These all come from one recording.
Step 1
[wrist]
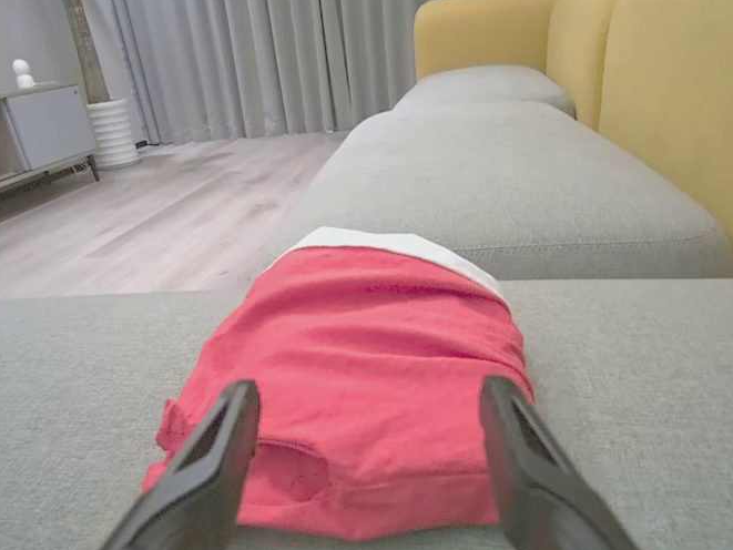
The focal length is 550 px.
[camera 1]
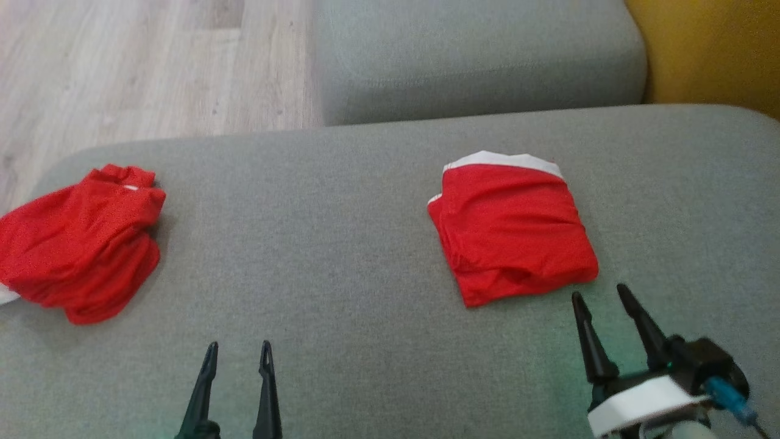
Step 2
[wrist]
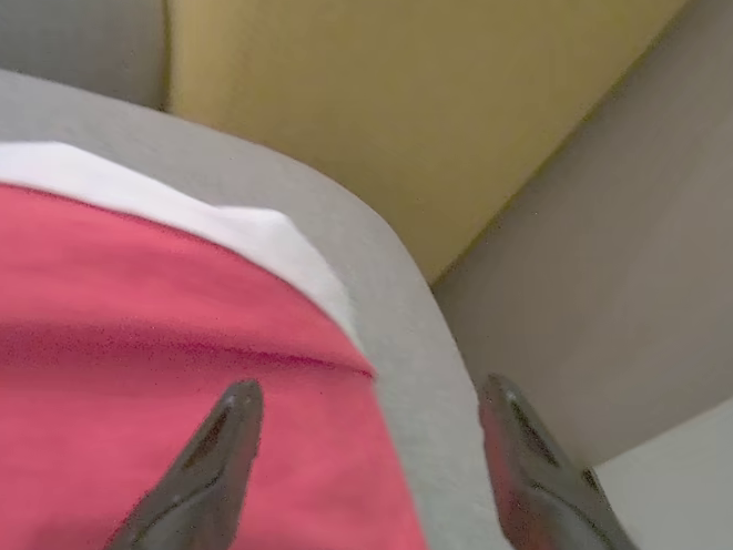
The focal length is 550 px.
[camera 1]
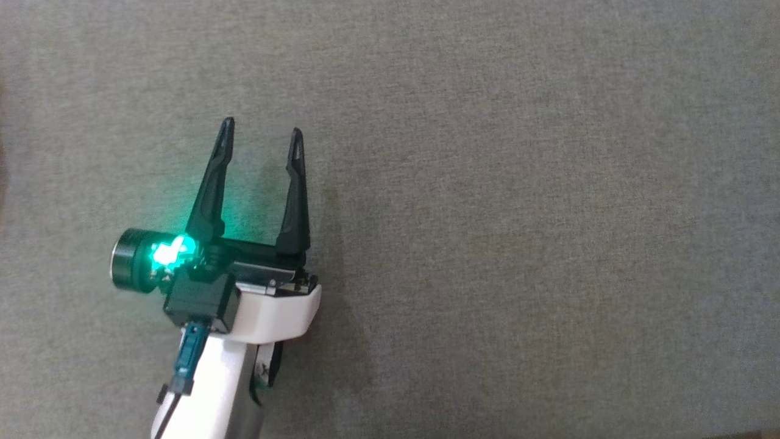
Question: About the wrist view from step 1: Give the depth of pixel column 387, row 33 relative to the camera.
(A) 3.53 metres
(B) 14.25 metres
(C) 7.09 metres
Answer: A

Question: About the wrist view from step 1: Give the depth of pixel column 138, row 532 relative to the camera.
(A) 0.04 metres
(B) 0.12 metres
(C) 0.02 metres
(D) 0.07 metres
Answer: D

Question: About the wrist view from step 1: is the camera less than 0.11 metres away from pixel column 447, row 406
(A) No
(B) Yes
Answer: A

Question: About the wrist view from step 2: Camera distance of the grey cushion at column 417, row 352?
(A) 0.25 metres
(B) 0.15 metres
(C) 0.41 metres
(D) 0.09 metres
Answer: A

